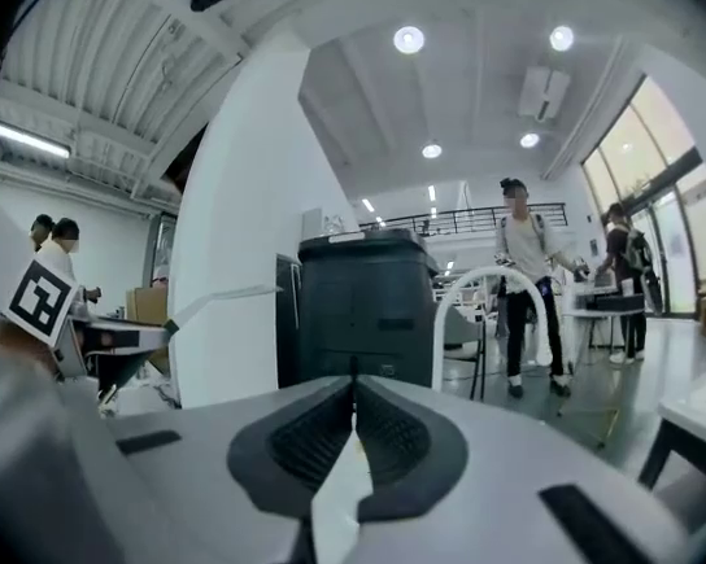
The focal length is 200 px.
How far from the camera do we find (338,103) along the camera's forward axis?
347.6cm

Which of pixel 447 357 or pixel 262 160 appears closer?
pixel 262 160

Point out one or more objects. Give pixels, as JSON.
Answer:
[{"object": "squeegee", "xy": [214, 301]}]

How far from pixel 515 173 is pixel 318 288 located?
689.0 centimetres

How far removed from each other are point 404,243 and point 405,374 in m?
0.440

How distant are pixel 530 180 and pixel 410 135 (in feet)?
12.894

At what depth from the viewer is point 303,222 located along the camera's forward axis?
2.108 meters

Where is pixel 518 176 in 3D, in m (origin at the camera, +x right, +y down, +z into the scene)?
(4.951, -3.136, 4.359)

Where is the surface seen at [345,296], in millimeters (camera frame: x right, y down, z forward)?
(-25, 51, 695)

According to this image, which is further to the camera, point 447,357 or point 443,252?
point 443,252

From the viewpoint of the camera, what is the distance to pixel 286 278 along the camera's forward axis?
103.3cm

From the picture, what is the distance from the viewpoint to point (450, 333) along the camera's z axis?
107.3 centimetres

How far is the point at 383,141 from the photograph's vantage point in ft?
14.564

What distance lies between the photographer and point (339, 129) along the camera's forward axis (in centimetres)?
417.8

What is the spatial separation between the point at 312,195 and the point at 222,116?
1.717 meters

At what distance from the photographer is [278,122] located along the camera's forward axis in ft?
1.973

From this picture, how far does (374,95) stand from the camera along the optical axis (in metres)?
3.228

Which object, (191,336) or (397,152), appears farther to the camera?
(397,152)
